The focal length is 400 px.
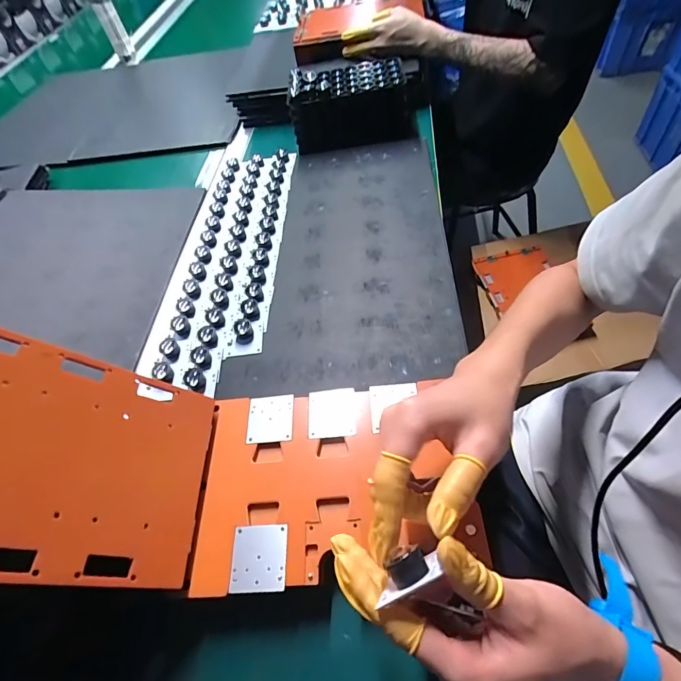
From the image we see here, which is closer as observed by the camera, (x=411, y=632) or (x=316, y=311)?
(x=411, y=632)

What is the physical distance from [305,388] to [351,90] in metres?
0.491

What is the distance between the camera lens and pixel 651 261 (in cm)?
32.4

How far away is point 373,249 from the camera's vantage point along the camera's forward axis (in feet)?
1.786

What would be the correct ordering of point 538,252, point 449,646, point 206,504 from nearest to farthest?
point 449,646 → point 206,504 → point 538,252

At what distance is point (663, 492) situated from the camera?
322 millimetres

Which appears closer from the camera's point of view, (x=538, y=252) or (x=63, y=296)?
(x=63, y=296)

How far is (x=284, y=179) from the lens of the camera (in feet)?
2.147

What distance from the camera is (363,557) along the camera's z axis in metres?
0.252

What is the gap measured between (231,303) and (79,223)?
0.326 meters

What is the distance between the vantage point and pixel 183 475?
0.346 meters

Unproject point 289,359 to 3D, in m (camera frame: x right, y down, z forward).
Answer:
(-0.059, 0.022, 0.460)

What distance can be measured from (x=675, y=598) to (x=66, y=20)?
1.987m

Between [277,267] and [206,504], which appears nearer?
[206,504]

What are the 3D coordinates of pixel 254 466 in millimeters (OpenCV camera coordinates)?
(-79, 116, 368)

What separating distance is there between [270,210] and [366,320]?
24.8 cm

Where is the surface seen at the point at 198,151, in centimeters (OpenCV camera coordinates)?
(-28.3, -37.6, 79.9)

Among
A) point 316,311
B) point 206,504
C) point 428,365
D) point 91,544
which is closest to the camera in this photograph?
point 91,544

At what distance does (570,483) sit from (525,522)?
0.068 meters

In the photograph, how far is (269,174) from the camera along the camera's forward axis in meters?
0.656

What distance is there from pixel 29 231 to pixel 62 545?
57.1 cm

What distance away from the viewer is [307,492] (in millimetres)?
349

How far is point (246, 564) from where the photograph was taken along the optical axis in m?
0.320
